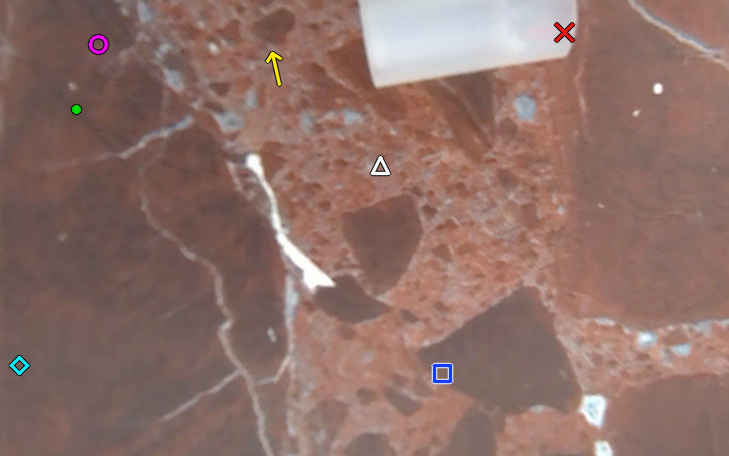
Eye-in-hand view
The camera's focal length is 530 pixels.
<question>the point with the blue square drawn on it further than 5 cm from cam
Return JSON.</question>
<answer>{"value": true}</answer>
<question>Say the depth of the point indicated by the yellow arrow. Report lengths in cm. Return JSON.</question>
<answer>{"value_cm": 10.3}</answer>
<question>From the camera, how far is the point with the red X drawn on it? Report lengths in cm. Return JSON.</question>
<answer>{"value_cm": 9.1}</answer>
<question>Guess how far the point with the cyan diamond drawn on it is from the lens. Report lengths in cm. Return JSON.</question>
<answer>{"value_cm": 11.3}</answer>
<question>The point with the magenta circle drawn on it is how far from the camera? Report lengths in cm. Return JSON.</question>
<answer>{"value_cm": 10.5}</answer>
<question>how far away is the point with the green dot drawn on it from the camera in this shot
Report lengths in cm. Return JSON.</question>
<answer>{"value_cm": 10.7}</answer>
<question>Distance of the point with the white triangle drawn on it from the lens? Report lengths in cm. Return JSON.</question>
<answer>{"value_cm": 10.3}</answer>
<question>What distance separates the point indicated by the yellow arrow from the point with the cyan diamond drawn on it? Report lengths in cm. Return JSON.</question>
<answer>{"value_cm": 7.0}</answer>
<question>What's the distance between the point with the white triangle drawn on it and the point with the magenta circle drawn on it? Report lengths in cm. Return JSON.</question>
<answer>{"value_cm": 5.4}</answer>
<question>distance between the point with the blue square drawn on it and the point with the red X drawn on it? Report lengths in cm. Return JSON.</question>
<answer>{"value_cm": 6.6}</answer>
